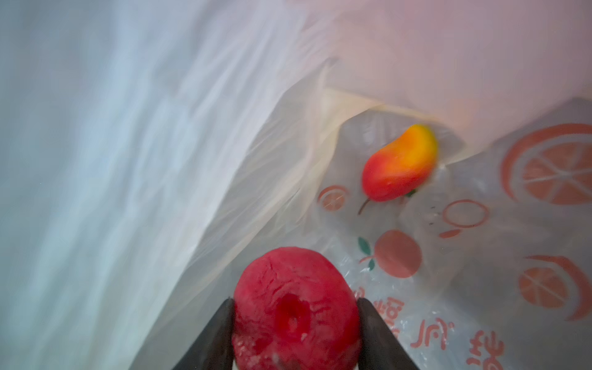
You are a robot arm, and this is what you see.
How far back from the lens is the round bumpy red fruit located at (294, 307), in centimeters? 8 centimeters
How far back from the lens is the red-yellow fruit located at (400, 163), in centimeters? 24 centimeters
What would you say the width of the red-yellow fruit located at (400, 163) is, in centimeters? 6 centimeters
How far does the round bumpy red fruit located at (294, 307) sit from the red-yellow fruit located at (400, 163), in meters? 0.21 meters
